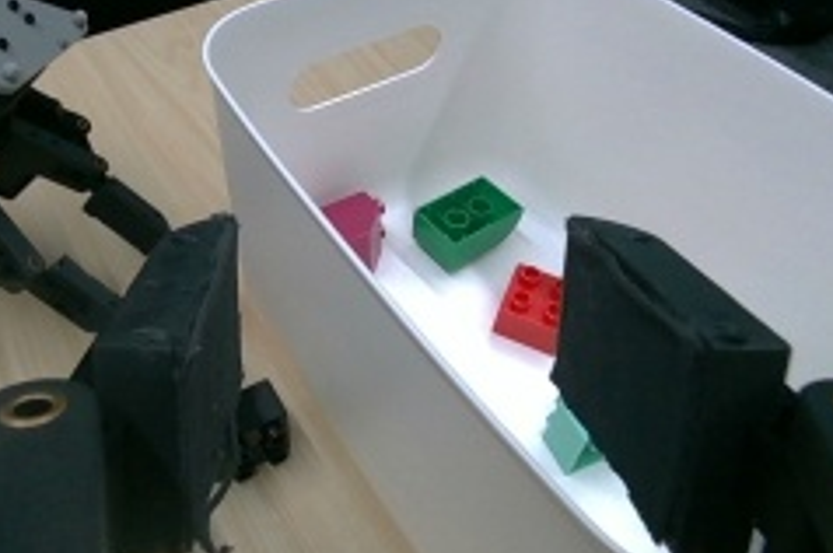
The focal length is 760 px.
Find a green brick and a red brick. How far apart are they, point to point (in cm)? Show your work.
Green brick: pixel (470, 222), depth ≈ 39.2 cm
Red brick: pixel (533, 309), depth ≈ 35.5 cm
Gap in the image plane ≈ 4.7 cm
Depth gap = 39.2 − 35.5 = 3.7 cm
Total distance = √(gap in the image plane² + depth gap²) = √(4.7² + 3.7²) = 6.0 cm
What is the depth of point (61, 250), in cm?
40.7
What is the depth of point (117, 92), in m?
0.502
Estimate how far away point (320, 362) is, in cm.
29.6
